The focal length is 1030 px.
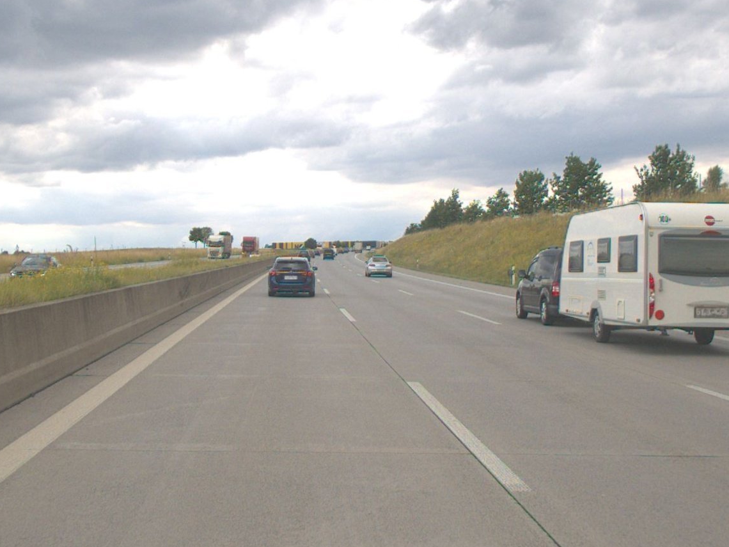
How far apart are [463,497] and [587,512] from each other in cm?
78

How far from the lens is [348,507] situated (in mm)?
6448

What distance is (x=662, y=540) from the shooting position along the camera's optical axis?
5.86 m

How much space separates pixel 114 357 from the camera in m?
15.4

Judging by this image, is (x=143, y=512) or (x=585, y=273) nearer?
(x=143, y=512)

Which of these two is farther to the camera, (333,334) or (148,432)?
(333,334)

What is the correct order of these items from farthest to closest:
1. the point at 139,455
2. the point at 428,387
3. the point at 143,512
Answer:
the point at 428,387 > the point at 139,455 > the point at 143,512

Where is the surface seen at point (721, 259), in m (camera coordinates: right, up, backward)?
(5.59, 0.21, -16.56)

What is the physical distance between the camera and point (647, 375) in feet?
46.1

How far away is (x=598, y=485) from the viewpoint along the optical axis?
7167mm

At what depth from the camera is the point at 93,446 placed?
823cm

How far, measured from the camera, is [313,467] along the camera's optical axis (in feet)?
25.2

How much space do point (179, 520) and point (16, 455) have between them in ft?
7.98

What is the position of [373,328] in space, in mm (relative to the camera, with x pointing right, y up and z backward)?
(198, -1122, -22238)

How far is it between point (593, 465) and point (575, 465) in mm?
131

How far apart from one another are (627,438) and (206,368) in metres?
6.73

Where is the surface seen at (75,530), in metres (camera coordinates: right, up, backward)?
(-1.61, -1.37, -5.72)

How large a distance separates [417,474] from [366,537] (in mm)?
1761

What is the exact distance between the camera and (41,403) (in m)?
10.5

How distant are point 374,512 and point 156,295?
16.9m

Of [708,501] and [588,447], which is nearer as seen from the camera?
[708,501]

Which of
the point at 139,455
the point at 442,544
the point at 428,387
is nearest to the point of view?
the point at 442,544

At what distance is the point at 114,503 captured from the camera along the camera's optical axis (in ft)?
21.0
